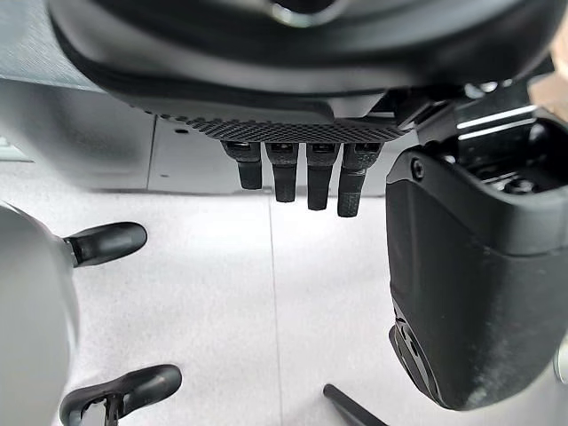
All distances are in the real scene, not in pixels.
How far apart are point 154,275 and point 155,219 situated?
0.107 metres

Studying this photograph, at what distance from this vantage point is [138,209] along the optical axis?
0.513 m

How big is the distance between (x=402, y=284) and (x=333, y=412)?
0.737 m

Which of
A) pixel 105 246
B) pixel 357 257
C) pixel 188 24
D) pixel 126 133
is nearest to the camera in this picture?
pixel 188 24

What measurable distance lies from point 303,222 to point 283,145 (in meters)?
0.534

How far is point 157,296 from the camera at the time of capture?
51.5 centimetres

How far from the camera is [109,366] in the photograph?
47.3 cm

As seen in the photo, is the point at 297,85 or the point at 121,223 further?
the point at 121,223

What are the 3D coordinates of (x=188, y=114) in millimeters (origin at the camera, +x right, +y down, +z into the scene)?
(-25, -24, 61)

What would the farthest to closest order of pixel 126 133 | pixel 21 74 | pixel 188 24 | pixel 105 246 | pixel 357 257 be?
pixel 357 257, pixel 105 246, pixel 126 133, pixel 21 74, pixel 188 24

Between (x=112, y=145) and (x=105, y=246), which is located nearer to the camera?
(x=112, y=145)

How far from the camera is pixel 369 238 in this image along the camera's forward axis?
76.6cm

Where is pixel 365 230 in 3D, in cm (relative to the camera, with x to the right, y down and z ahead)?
(18.8, 2.2, 75.9)

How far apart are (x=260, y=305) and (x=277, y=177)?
48.5 centimetres

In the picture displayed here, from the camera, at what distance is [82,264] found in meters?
0.454

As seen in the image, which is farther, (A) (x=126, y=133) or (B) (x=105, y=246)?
(B) (x=105, y=246)

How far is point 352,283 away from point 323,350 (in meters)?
0.182

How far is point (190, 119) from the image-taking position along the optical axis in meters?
0.064

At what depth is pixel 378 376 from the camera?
746 millimetres

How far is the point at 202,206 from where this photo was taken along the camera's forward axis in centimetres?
55.9

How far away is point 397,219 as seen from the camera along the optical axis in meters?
0.071

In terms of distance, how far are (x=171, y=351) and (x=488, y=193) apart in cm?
60.2

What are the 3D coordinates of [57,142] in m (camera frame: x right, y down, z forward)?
(-0.191, -0.063, 0.213)
